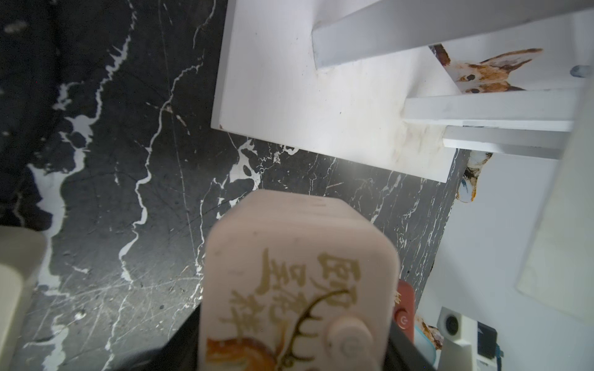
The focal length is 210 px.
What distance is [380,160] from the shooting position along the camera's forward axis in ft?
0.796

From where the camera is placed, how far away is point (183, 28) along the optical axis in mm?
119

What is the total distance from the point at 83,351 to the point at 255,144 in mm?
158

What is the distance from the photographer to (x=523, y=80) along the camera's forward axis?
346 mm

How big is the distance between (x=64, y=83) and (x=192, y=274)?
0.406 ft

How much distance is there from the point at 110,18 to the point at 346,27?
12.5 cm

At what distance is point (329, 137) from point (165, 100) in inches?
4.90

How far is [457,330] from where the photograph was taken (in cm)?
23.9

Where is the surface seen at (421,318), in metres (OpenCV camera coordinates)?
(0.372, 0.364, 0.586)

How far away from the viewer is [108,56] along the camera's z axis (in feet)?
0.338

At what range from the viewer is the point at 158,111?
0.394ft

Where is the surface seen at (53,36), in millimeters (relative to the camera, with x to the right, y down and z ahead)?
(-104, -60, 91)

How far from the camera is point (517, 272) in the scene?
483mm

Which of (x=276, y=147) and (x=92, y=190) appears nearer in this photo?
(x=92, y=190)

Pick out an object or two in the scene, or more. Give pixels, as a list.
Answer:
- pink cube (299, 273)

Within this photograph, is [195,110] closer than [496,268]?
Yes

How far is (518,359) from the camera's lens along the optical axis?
0.458 metres

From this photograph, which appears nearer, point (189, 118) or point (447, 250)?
point (189, 118)
